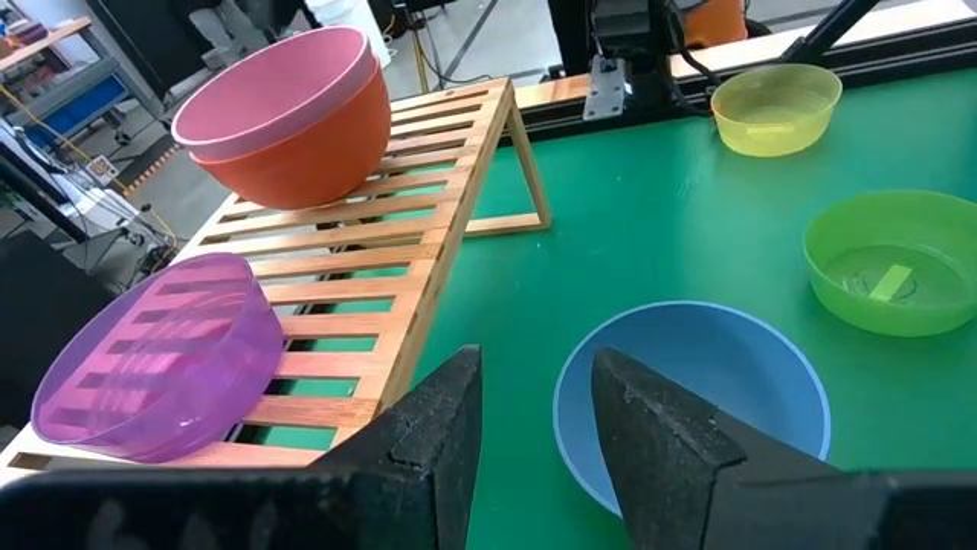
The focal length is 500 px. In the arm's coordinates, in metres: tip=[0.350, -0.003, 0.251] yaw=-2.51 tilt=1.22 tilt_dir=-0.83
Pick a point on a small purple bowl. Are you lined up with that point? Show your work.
Small purple bowl: pixel (157, 376)
Spot straight below the gripper: below the image
Offset right in the image ≈ -0.243 m
Offset up in the image ≈ 0.112 m
Image right, in the arm's axes = (cos(yaw), sin(yaw)) = (cos(-2.51), sin(-2.51)) = (-0.807, -0.590)
Image up, in the arm's axes = (-sin(yaw), cos(yaw)) = (0.590, -0.807)
Move = offset right × image right + offset up × image up = -0.243 × (-0.807, -0.590) + 0.112 × (0.590, -0.807) = (0.262, 0.053) m
New position = tip + move = (0.350, -0.003) + (0.262, 0.053) = (0.612, 0.050) m
Length of the move = √(0.262² + 0.053²) = 0.267 m
Lined up (within 0.02 m)? 0.267 ≥ 0.02, so no
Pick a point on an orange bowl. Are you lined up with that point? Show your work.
Orange bowl: pixel (303, 173)
Spot straight below the gripper: below the image
Offset right in the image ≈ -0.153 m
Offset up in the image ≈ 0.226 m
Image right, in the arm's axes = (cos(yaw), sin(yaw)) = (cos(-2.51), sin(-2.51)) = (-0.807, -0.590)
Image up, in the arm's axes = (-sin(yaw), cos(yaw)) = (0.590, -0.807)
Move = offset right × image right + offset up × image up = -0.153 × (-0.807, -0.590) + 0.226 × (0.590, -0.807) = (0.257, -0.092) m
New position = tip + move = (0.350, -0.003) + (0.257, -0.092) = (0.607, -0.095) m
Length of the move = √(0.257² + (-0.092)²) = 0.273 m
Lined up (within 0.02 m)? 0.273 ≥ 0.02, so no
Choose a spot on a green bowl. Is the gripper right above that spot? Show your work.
Green bowl: pixel (890, 242)
Spot straight below the gripper: below the image
Offset right in the image ≈ 0.253 m
Offset up in the image ≈ 0.246 m
Image right, in the arm's axes = (cos(yaw), sin(yaw)) = (cos(-2.51), sin(-2.51)) = (-0.807, -0.590)
Image up, in the arm's axes = (-sin(yaw), cos(yaw)) = (0.590, -0.807)
Move = offset right × image right + offset up × image up = 0.253 × (-0.807, -0.590) + 0.246 × (0.590, -0.807) = (-0.059, -0.348) m
New position = tip + move = (0.350, -0.003) + (-0.059, -0.348) = (0.291, -0.351) m
Length of the move = √((-0.059)² + (-0.348)²) = 0.353 m
Lined up (within 0.02 m)? 0.353 ≥ 0.02, so no
